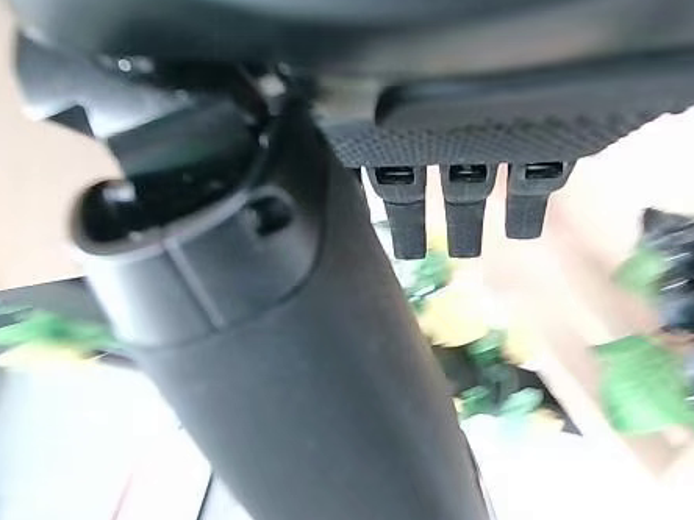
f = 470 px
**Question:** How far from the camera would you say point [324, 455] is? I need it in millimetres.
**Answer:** Close to 63 mm.

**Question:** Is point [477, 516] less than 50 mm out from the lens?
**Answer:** no

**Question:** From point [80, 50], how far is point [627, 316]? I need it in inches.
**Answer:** approx 13.4 in

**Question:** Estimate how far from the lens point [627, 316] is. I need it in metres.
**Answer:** 0.304 m, roughly.

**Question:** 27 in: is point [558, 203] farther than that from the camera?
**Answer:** no

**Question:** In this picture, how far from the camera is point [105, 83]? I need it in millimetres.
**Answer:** Point [105, 83] sits about 54 mm away.

